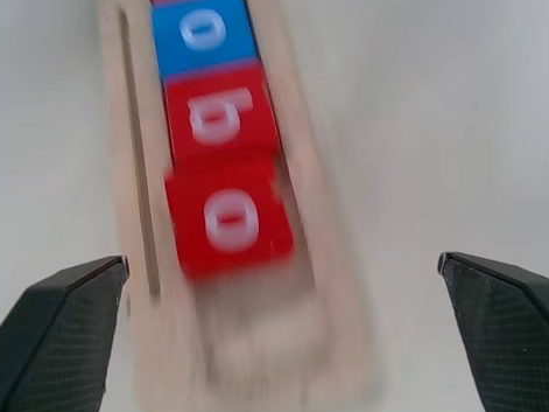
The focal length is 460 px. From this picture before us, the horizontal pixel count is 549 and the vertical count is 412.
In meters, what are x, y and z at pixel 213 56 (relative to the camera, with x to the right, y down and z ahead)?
(-0.019, -0.046, 0.146)

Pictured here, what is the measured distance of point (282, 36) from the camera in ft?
0.520

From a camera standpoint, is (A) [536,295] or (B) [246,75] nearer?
(A) [536,295]

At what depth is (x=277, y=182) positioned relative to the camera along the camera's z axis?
0.136m

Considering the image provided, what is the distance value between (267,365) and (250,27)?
0.349 ft

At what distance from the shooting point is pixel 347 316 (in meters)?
0.126

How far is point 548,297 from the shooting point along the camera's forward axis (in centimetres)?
7.1

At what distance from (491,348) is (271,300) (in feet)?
0.204

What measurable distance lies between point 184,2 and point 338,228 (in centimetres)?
9.1

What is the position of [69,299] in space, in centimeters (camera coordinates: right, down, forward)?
(-3.2, 1.5, 7.1)

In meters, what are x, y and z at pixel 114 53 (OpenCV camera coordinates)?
(-0.054, -0.052, 0.157)

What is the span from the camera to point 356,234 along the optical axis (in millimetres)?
135

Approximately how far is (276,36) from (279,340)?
0.099m

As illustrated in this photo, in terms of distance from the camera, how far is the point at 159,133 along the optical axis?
141 mm

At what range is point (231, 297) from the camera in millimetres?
130

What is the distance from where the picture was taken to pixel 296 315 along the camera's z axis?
0.418 ft

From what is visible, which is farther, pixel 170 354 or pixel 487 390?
pixel 170 354

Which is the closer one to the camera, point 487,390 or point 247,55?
point 487,390

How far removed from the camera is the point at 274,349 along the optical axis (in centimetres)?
12.5

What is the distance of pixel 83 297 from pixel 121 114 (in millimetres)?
86

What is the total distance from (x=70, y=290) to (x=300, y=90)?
104mm
